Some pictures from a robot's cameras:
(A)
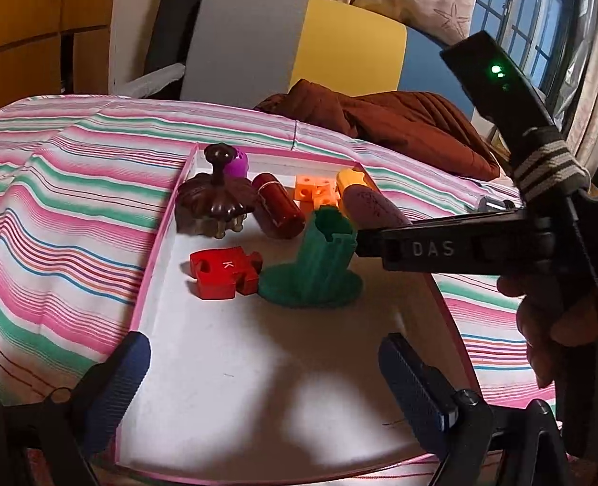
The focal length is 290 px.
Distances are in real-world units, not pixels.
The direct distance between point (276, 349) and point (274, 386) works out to 2.4 centimeters.
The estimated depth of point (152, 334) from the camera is 14.8 centimeters.
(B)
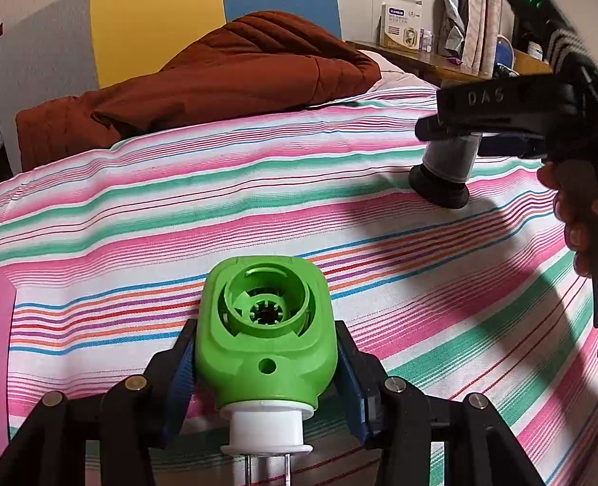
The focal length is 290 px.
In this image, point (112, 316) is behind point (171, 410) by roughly 5.8 centimeters.
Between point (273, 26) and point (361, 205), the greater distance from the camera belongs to point (273, 26).
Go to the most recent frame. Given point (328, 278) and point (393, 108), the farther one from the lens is point (393, 108).
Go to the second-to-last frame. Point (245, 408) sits 13.3 centimeters from the camera.
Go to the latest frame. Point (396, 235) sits 18.3 centimeters from the camera.
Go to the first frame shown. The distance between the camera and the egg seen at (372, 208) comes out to 20.3 centimeters.
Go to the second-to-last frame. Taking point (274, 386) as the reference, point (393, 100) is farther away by 55.5 centimeters.
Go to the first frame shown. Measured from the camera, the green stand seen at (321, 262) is 16.9 centimeters away.
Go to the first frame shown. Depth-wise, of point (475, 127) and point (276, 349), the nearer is point (276, 349).
